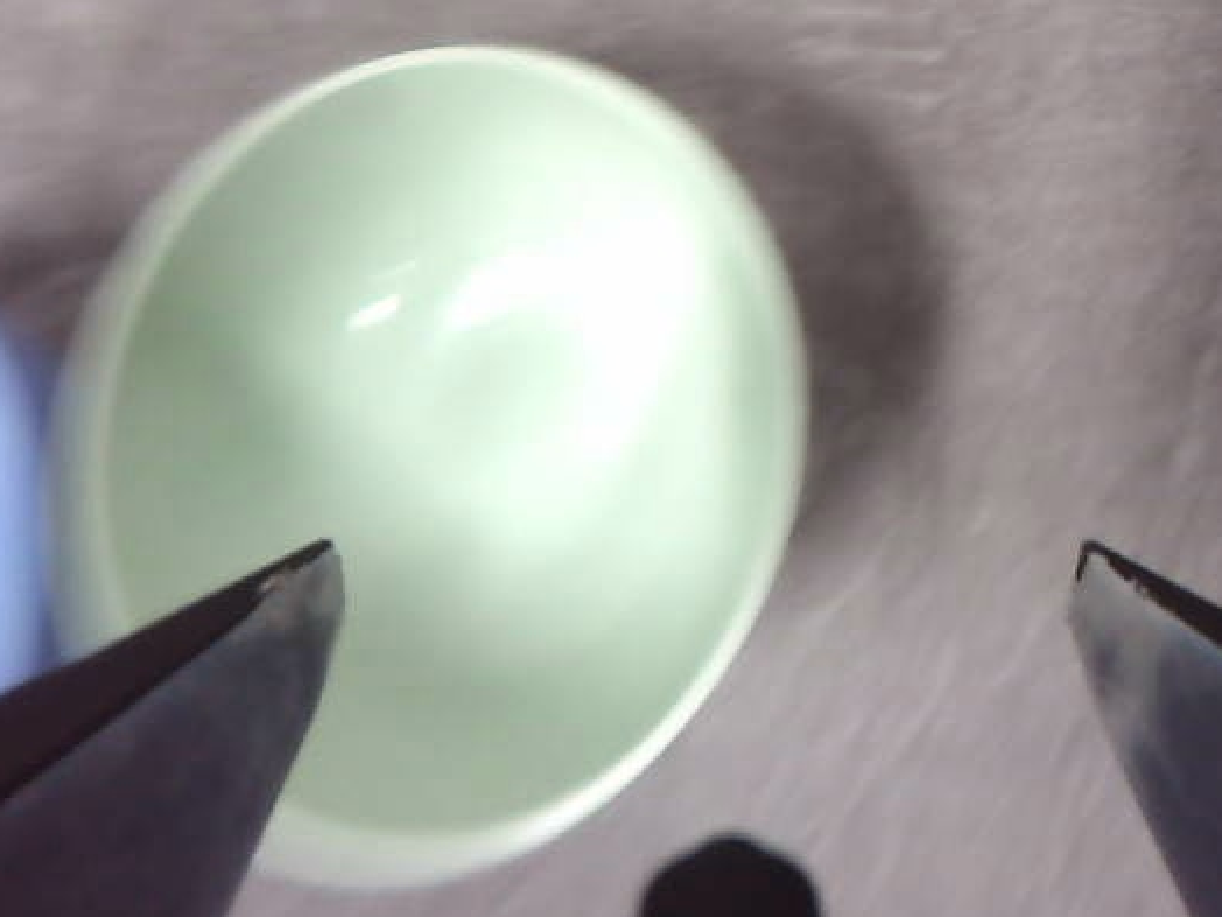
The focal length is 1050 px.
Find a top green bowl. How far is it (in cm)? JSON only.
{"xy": [458, 320], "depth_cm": 22.4}
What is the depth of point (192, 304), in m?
0.197
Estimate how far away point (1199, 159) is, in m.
0.204
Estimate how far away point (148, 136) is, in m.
0.273
